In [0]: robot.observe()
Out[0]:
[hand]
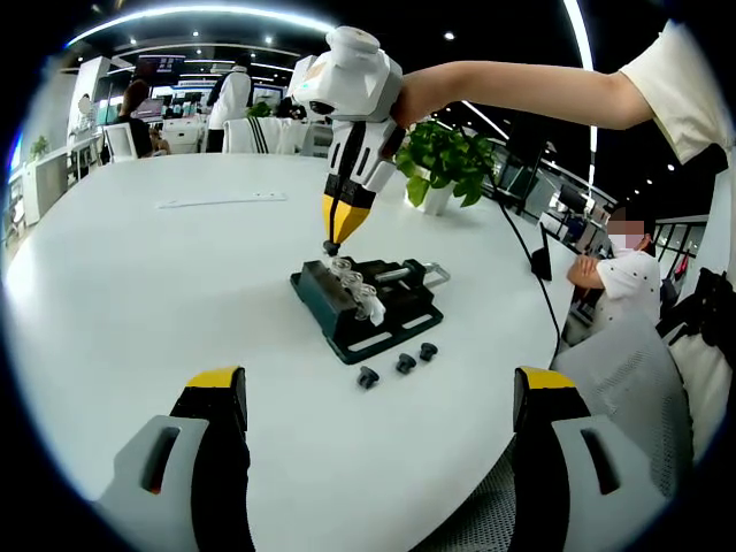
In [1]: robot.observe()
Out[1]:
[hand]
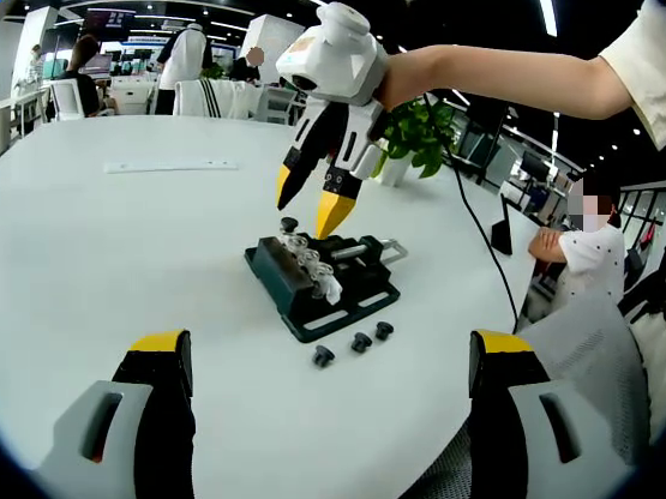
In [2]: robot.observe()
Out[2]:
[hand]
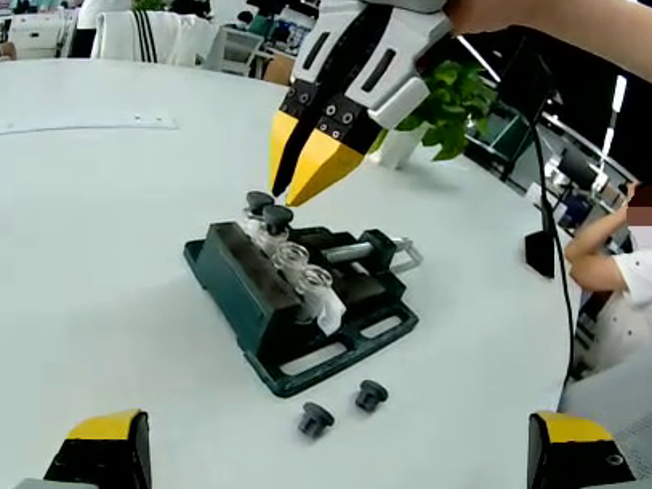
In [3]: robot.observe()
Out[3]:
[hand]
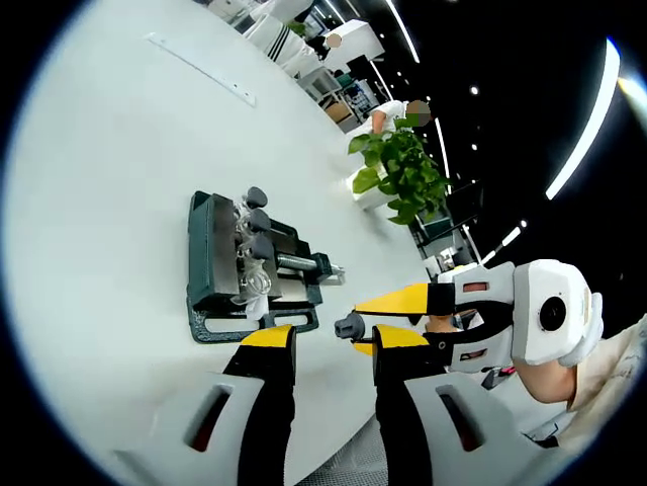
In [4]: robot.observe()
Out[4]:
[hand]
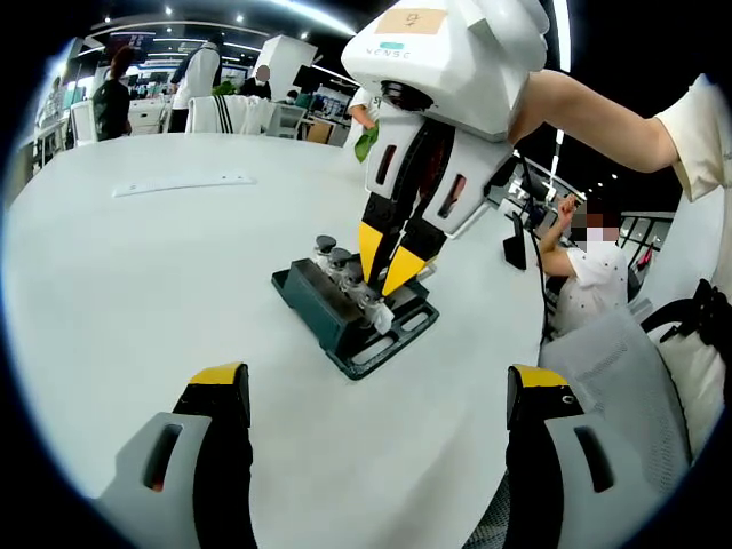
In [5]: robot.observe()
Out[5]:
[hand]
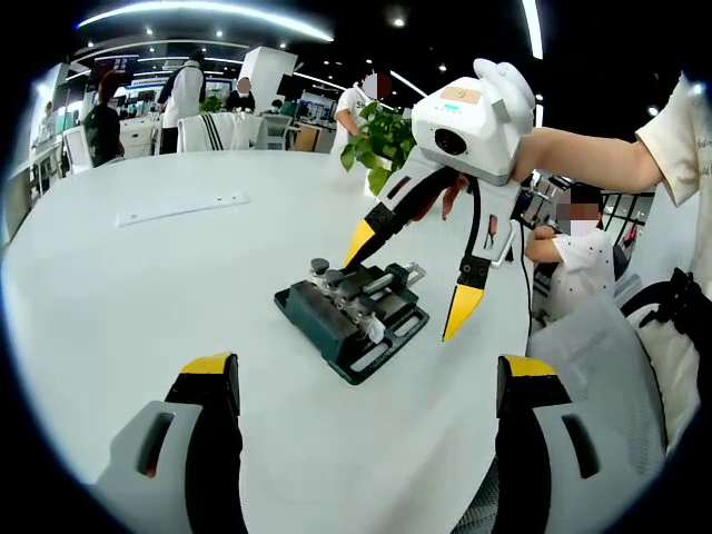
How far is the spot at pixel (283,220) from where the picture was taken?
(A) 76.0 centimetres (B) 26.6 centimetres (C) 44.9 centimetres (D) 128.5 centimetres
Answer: (C) 44.9 centimetres
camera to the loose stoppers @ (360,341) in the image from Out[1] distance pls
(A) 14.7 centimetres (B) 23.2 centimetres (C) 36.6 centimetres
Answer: (B) 23.2 centimetres
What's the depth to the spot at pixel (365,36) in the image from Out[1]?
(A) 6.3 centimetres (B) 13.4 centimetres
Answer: (B) 13.4 centimetres
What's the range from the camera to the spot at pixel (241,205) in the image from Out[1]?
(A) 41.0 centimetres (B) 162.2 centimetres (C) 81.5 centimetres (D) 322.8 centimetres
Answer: (A) 41.0 centimetres
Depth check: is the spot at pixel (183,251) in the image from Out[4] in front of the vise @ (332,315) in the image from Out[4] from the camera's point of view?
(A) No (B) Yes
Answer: (A) No
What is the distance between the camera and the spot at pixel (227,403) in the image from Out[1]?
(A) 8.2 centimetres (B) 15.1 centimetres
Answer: (B) 15.1 centimetres
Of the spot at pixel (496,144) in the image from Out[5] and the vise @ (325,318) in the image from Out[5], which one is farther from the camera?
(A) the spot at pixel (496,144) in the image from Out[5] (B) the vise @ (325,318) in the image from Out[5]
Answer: (B) the vise @ (325,318) in the image from Out[5]
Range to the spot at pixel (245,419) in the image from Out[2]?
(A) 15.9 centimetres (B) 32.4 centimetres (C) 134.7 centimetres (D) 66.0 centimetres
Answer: (A) 15.9 centimetres
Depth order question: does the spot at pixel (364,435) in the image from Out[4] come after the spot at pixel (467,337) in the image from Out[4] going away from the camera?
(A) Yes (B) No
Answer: (B) No
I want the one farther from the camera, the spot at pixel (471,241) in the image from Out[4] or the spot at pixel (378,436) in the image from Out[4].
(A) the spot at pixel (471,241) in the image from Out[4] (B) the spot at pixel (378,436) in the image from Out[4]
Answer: (A) the spot at pixel (471,241) in the image from Out[4]
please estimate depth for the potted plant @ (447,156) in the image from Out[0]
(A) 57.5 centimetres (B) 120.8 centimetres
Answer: (A) 57.5 centimetres
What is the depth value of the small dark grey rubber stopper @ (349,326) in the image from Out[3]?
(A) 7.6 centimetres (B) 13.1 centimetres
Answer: (B) 13.1 centimetres
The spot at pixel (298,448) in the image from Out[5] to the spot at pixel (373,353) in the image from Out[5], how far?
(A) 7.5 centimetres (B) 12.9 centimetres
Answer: (B) 12.9 centimetres
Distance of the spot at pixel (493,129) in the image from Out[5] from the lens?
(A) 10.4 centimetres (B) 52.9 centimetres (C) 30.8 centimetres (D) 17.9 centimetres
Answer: (A) 10.4 centimetres
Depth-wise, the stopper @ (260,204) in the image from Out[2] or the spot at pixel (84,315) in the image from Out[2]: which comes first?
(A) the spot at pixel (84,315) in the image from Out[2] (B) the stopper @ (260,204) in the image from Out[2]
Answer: (A) the spot at pixel (84,315) in the image from Out[2]
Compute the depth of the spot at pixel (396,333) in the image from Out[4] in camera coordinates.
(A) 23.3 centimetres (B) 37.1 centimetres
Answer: (A) 23.3 centimetres
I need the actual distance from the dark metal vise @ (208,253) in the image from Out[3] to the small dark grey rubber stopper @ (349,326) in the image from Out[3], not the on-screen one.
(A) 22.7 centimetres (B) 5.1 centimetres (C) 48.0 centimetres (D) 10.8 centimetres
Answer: (D) 10.8 centimetres
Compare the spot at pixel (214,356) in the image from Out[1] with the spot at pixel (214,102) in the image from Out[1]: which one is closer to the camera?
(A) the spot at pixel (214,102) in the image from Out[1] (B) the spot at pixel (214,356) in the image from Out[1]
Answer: (B) the spot at pixel (214,356) in the image from Out[1]
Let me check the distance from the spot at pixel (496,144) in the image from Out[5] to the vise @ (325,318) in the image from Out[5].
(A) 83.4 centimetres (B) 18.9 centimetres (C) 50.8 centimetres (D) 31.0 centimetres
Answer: (B) 18.9 centimetres
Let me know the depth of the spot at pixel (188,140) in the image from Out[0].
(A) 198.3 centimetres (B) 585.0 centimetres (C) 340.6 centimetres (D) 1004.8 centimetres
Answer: (A) 198.3 centimetres
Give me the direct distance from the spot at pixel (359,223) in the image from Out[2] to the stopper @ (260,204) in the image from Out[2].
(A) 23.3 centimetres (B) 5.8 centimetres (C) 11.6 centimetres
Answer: (A) 23.3 centimetres
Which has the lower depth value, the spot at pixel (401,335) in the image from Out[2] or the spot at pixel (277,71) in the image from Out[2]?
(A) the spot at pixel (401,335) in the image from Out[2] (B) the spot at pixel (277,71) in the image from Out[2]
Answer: (A) the spot at pixel (401,335) in the image from Out[2]
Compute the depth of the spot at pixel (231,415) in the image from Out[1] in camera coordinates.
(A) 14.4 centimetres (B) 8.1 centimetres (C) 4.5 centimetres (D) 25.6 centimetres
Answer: (A) 14.4 centimetres
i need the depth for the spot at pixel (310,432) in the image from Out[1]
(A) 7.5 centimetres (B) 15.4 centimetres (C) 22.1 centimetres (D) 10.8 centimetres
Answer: (B) 15.4 centimetres
